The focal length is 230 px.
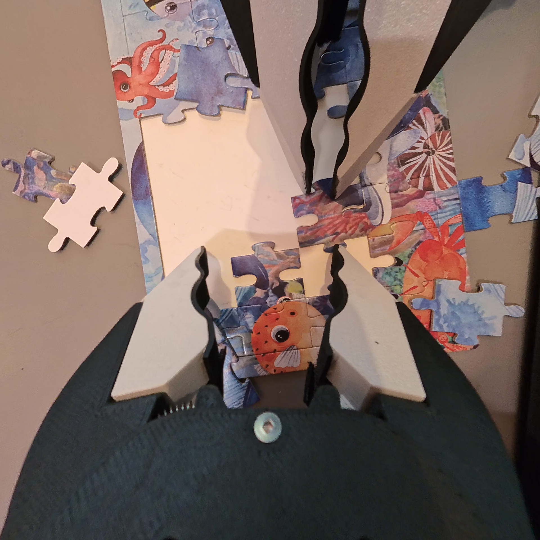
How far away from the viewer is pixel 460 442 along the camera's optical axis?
50mm

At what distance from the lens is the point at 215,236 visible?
6.08 inches

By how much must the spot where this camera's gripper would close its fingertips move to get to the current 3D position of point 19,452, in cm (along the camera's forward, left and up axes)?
(0.9, 17.7, -14.5)

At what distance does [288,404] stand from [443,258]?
14.3 centimetres

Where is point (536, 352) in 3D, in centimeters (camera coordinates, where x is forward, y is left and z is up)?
(14.6, -17.1, -5.3)

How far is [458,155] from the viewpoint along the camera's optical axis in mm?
149

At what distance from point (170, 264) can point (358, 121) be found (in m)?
0.14

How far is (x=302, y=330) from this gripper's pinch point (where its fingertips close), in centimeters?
6.1

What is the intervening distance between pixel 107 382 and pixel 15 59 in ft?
0.77

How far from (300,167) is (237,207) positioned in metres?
0.05

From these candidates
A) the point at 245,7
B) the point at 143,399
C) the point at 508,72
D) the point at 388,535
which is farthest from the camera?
the point at 508,72

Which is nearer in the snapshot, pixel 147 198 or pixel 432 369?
pixel 432 369

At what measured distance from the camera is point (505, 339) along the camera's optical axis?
0.15 meters

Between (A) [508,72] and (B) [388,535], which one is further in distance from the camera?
(A) [508,72]

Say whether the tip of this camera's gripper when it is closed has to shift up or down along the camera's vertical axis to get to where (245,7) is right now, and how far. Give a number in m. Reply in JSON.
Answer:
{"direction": "up", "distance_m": 0.079}

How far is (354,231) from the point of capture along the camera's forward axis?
0.15m

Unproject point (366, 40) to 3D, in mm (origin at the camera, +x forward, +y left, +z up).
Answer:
(80, -34, 81)

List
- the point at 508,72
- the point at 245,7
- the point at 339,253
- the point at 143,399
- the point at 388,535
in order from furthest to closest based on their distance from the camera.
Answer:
the point at 508,72 > the point at 339,253 > the point at 245,7 > the point at 143,399 > the point at 388,535

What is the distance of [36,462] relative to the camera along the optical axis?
0.155 feet

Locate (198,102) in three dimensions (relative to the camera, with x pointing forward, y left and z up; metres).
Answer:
(0.152, 0.048, 0.112)

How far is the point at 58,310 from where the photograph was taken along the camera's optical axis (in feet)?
0.52

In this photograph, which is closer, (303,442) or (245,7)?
(303,442)

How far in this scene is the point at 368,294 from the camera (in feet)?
0.30

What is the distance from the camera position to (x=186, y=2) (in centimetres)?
15.0

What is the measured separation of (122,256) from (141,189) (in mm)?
47

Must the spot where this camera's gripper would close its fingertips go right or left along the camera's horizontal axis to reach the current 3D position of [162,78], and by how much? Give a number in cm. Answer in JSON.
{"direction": "left", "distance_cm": 7.2}

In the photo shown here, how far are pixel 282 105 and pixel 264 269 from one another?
9.1cm
